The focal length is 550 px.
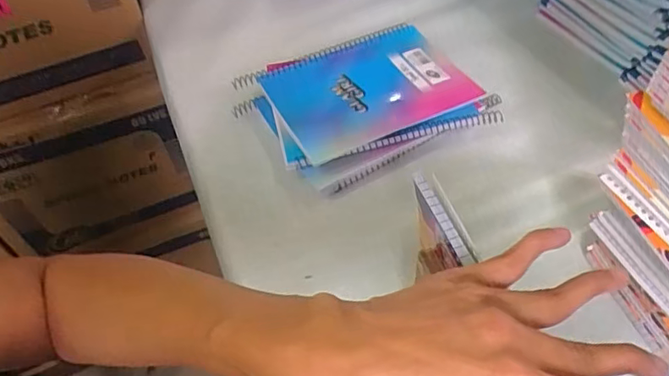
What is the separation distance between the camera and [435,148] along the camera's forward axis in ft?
1.803

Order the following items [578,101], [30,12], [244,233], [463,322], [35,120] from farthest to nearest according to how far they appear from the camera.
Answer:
[35,120] > [30,12] > [578,101] > [244,233] > [463,322]

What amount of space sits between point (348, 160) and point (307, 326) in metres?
0.292

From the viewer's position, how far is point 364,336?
241mm

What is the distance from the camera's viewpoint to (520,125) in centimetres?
56.0

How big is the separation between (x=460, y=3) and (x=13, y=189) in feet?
2.291

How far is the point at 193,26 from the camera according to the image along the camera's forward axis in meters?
0.798

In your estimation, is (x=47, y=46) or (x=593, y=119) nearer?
(x=593, y=119)

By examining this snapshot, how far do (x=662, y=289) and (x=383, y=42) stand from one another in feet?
1.291

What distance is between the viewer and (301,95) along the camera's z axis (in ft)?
1.896

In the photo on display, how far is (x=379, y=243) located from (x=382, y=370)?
267mm

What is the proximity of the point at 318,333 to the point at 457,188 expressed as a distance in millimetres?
308

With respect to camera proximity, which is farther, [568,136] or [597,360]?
[568,136]

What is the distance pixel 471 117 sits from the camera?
0.547 metres

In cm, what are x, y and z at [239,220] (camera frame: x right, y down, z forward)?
(-8.6, 2.9, 52.5)

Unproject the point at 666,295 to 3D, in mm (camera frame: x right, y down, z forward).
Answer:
(226, 73, 360)

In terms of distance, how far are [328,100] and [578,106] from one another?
0.270 metres

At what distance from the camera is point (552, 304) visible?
10.36 inches

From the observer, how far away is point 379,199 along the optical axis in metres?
0.510

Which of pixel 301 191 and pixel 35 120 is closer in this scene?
pixel 301 191

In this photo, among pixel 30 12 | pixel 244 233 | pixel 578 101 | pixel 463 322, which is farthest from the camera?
pixel 30 12

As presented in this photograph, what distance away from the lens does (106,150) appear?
34.35 inches

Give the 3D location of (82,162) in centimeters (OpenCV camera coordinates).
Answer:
(-37.7, -4.0, 87.4)
